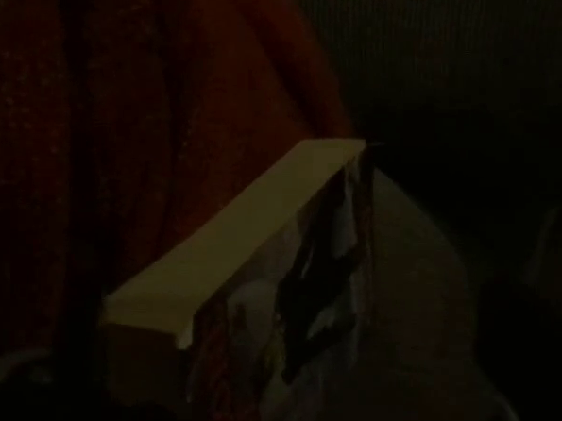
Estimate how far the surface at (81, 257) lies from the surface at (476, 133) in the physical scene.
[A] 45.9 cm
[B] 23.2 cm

A

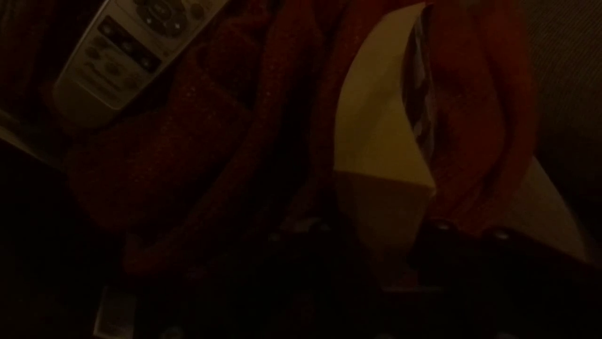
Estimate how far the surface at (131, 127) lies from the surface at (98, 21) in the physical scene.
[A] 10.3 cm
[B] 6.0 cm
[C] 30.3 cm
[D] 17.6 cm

B

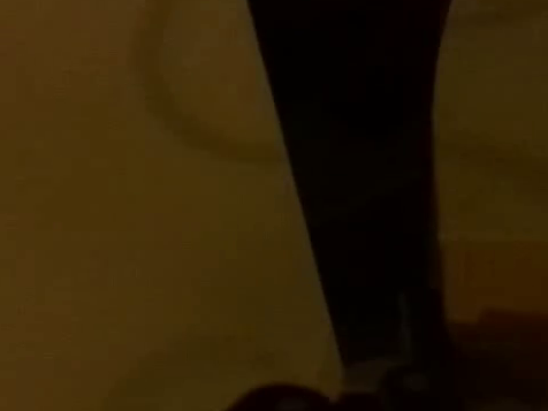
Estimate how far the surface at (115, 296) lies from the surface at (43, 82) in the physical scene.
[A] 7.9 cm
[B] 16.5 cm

A

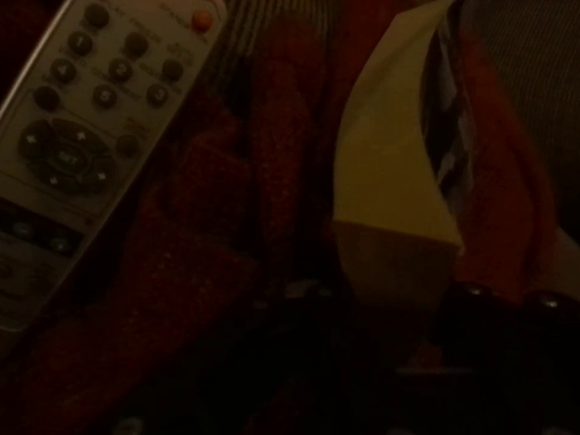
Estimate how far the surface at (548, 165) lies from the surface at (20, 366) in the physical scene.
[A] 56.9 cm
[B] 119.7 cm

A

